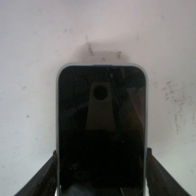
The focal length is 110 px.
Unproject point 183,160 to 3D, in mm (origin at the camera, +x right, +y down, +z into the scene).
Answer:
(93, 63, 116)

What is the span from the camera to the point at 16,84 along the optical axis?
0.409 ft

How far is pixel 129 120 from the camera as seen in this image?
0.285 ft

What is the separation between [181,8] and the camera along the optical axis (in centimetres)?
11.3

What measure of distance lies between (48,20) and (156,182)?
0.17 metres

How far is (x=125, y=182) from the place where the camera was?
0.286 feet

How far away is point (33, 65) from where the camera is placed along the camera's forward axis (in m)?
0.12

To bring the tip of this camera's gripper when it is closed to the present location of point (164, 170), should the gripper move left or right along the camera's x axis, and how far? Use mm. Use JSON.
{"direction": "right", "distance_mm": 41}

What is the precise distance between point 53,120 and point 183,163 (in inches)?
5.82

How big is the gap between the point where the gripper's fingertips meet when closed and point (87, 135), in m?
0.03

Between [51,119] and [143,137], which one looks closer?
[143,137]

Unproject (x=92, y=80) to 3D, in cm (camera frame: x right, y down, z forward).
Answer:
(-0.4, -1.3, 8.7)

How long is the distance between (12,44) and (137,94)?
14.2cm

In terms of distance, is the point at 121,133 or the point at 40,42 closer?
the point at 121,133

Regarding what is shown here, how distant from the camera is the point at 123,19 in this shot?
0.12 metres

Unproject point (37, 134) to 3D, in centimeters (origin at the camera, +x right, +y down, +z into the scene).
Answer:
(-6.6, 3.7, 12.5)

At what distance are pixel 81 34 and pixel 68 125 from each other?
92mm

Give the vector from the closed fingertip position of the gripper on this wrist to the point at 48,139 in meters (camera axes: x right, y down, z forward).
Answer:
(-0.058, -0.006, 0.029)

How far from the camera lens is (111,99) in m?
0.09

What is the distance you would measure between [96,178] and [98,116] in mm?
46

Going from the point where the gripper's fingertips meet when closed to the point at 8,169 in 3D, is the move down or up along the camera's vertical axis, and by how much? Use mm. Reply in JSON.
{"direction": "down", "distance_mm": 24}

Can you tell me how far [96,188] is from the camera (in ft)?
0.29

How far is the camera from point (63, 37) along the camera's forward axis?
121 mm

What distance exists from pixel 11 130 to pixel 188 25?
0.22 metres

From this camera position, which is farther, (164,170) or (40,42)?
(40,42)
